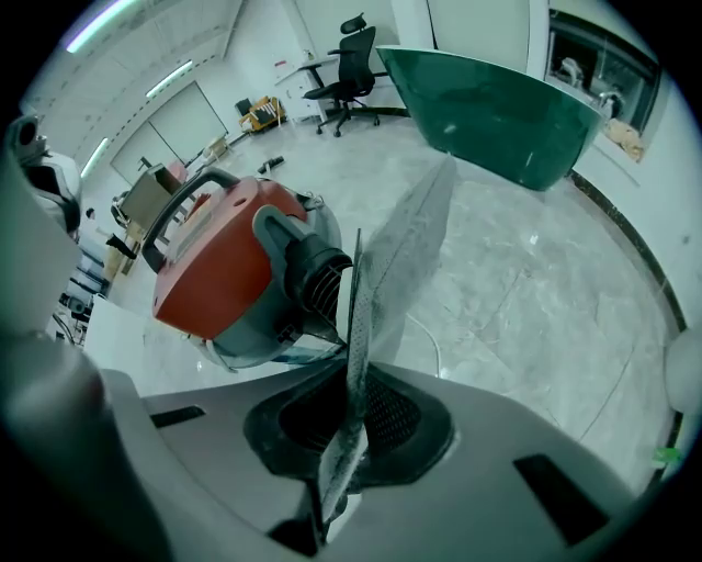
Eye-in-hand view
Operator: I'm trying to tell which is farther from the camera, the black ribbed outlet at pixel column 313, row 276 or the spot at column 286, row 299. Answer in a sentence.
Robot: Comparing the black ribbed outlet at pixel column 313, row 276 with the spot at column 286, row 299, the object at greater depth is the spot at column 286, row 299.
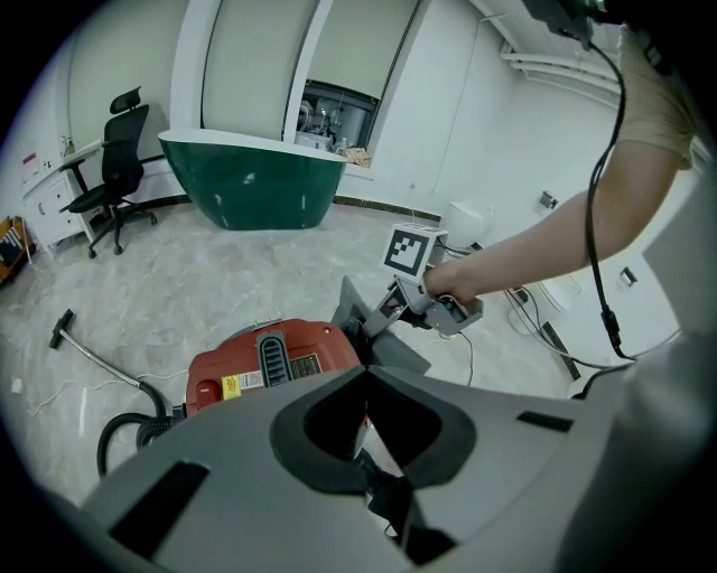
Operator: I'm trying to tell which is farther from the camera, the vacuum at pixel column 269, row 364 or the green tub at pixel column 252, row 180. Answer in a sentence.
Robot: Comparing the vacuum at pixel column 269, row 364 with the green tub at pixel column 252, row 180, the object at greater depth is the green tub.
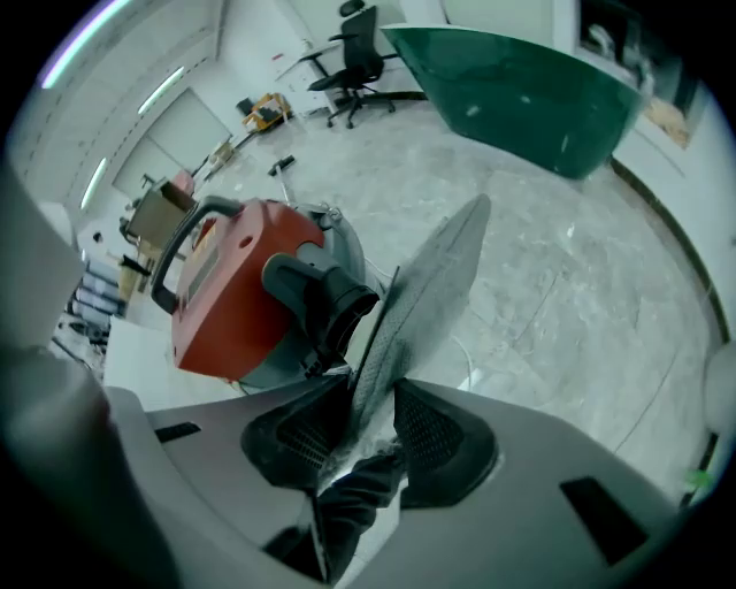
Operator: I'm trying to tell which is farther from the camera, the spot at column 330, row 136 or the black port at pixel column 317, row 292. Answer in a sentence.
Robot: Comparing the spot at column 330, row 136 with the black port at pixel column 317, row 292, the object at greater depth is the spot at column 330, row 136.
